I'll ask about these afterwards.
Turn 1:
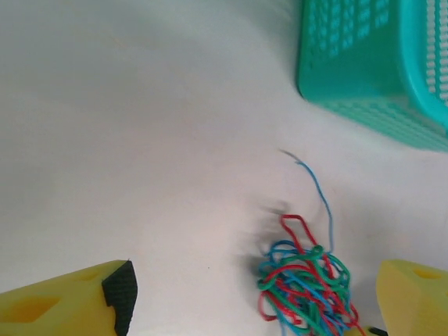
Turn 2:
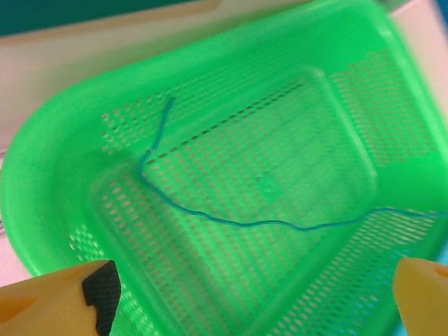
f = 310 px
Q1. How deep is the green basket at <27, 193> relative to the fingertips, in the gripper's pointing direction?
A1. 4.7 cm

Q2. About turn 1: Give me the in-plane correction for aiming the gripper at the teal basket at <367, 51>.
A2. Right by 6.4 cm / up by 5.2 cm

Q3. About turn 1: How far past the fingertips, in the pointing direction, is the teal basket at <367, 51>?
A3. 11.5 cm

